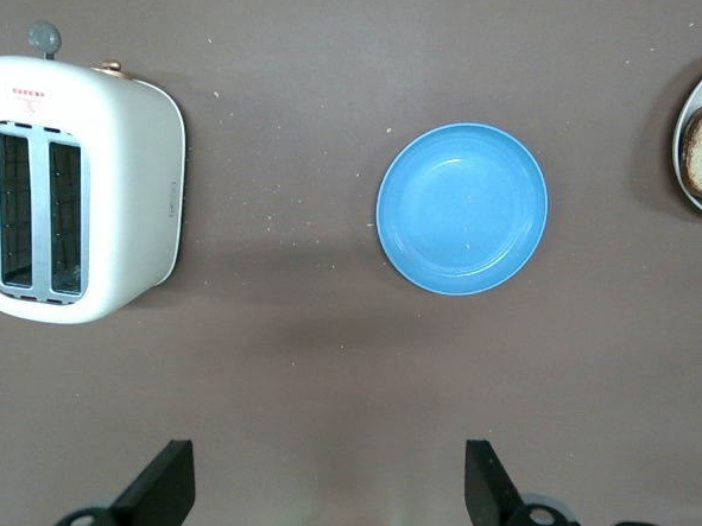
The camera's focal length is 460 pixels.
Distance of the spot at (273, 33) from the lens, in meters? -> I'd say 0.505 m.
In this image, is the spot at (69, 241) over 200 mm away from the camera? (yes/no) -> yes
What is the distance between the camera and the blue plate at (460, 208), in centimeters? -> I'd estimate 54.5 cm.
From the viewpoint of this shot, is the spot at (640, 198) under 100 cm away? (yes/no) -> yes
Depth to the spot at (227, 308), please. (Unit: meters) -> Somewhere near 0.581 m.
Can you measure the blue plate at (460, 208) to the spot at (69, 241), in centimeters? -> It's about 40.9 cm.
